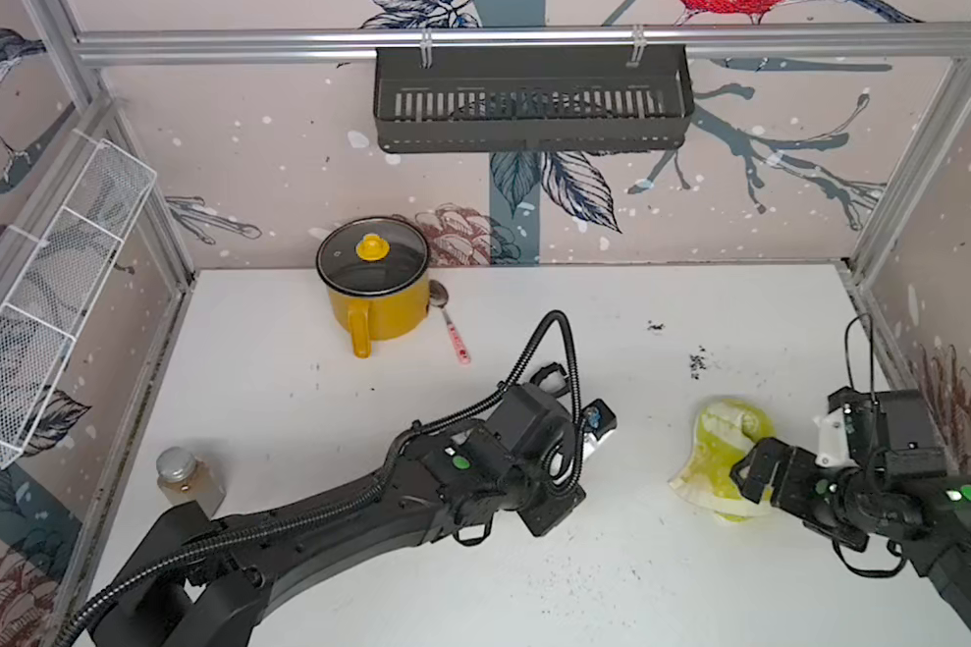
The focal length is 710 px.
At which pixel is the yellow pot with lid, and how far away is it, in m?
(372, 268), 1.087 m
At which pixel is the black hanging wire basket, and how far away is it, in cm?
(634, 97), 95.7 cm
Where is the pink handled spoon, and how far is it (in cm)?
(438, 294), 118.7 cm
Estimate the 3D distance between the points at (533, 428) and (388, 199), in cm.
63.4
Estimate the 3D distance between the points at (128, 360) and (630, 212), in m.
0.859
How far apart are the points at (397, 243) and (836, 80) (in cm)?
68.0
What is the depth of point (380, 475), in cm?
56.7
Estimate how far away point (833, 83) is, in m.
1.014
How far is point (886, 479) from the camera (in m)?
0.589
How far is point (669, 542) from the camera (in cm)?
92.6
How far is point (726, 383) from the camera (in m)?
1.081
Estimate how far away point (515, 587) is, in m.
0.887
